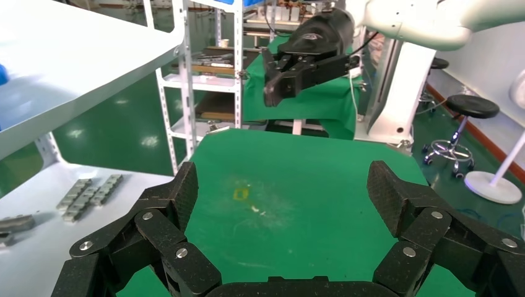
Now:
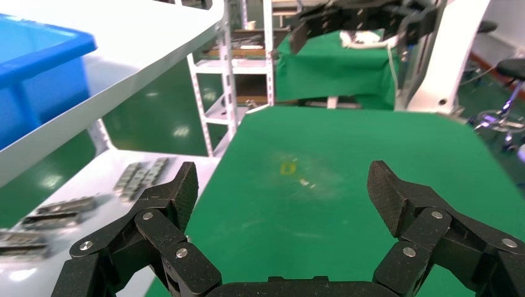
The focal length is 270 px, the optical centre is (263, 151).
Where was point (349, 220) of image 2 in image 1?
[294, 250]
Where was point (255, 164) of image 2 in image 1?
[209, 188]
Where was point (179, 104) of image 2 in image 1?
[147, 114]
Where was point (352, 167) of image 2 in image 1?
[303, 195]
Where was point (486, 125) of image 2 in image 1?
[438, 153]
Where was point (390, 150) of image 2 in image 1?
[341, 179]
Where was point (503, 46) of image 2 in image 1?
[453, 81]
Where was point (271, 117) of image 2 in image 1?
[231, 140]
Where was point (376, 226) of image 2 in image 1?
[319, 256]
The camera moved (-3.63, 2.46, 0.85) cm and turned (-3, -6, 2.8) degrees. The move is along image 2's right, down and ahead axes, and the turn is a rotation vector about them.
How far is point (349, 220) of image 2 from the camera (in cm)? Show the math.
In image 1: (294, 250)
Lens distortion: small
With the camera's turn undone = (294, 250) rotated by (3, 6, -2.8) degrees = (327, 234)
Disparity in x = 327 - 349 = -22 px
Pixels from centre = 327 - 263 = 64 px
Depth = (focal length * move right - pixels from centre * move ahead) / disparity = (270 * (-3.63) - 64 * 0.85) / (-22) = (-980.1 - 54.4) / (-22) = -1034.5 / (-22) = 47.0 cm
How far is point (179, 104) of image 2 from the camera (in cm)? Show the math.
In image 1: (147, 114)
Lens distortion: small
With the camera's turn undone = (147, 114) rotated by (3, 6, -2.8) degrees = (176, 106)
Disparity in x = 176 - 179 = -3 px, too small to triangulate
Depth by eye ~ 271.9 cm
